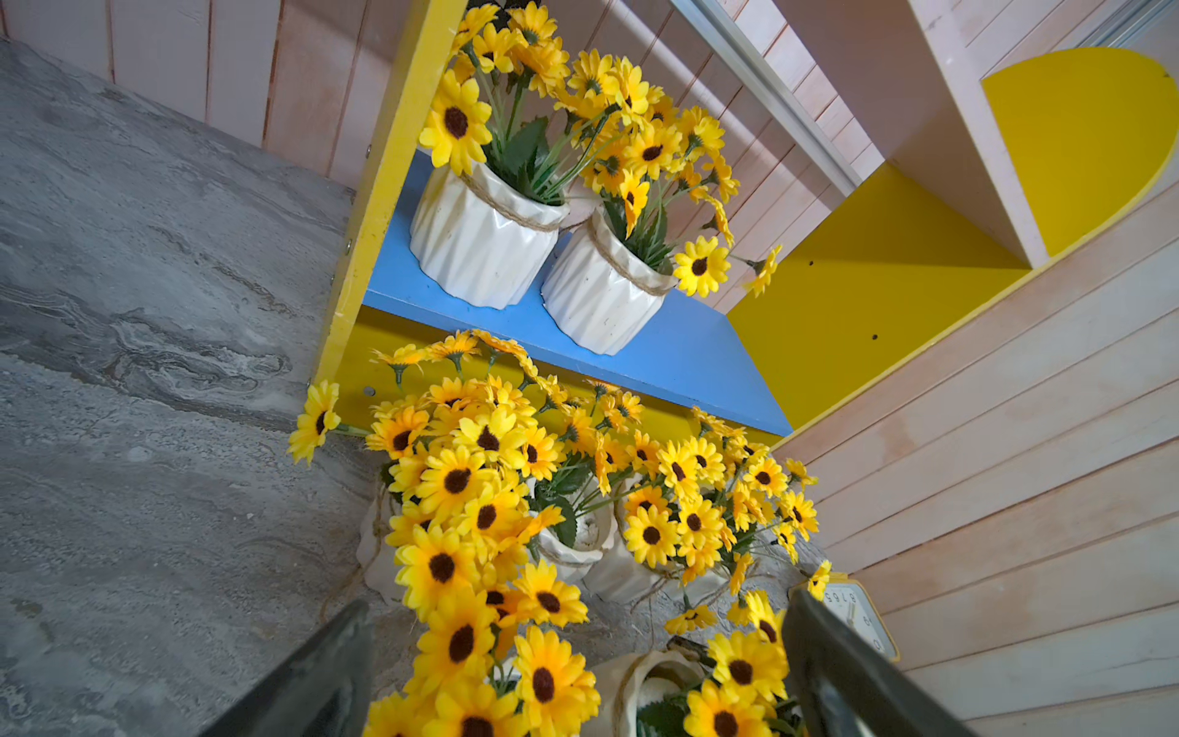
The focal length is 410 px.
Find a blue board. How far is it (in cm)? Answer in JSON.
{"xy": [685, 362], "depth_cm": 43.4}
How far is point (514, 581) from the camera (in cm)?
18.3
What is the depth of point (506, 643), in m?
0.164
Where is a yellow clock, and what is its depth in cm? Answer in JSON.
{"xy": [845, 597], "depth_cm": 55.8}
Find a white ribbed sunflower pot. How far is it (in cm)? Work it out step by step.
Position in the image: (481, 231)
Edge pixels: (418, 205), (540, 265)
Apparent size = √((540 − 418)² + (265 − 205)²) = 136 px
Physical size ≈ 8.5 cm
Depth = focal length × physical size / apparent size = 410 × 8.5 / 136 = 25.6 cm
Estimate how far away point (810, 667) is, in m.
0.085
